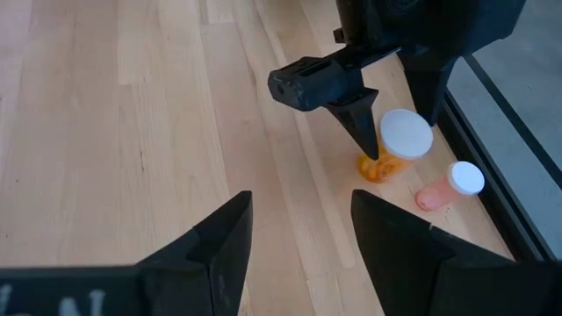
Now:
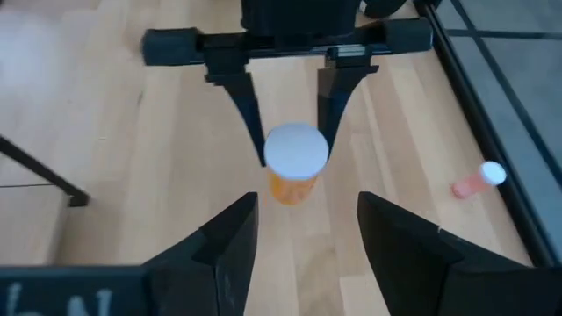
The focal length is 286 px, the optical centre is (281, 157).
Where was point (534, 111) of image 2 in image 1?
[499, 74]
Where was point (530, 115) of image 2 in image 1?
[496, 79]
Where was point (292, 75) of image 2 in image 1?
[189, 75]
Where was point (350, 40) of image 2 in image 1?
moved
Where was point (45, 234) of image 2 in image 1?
out of view
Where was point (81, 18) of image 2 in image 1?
out of view
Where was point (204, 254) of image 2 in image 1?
on the gripper
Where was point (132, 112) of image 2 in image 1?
out of view
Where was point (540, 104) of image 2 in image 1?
[504, 67]
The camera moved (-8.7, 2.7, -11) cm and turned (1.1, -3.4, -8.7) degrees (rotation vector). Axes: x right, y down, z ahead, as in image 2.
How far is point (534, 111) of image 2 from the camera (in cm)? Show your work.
Match in image 1: (499, 74)
Lens distortion: small
Without the rotation = (499, 74) rotated by (-1.1, 3.4, 8.7) degrees = (536, 113)
Shift in x = 536 - 534 = 2 px, too small to triangulate
Depth ≈ 161.1 cm
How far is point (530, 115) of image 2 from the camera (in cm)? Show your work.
Match in image 1: (496, 79)
Lens distortion: small
Without the rotation = (496, 79) rotated by (-1.1, 3.4, 8.7) degrees = (532, 117)
Shift in x = 532 - 530 = 2 px, too small to triangulate
Depth ≈ 159.3 cm
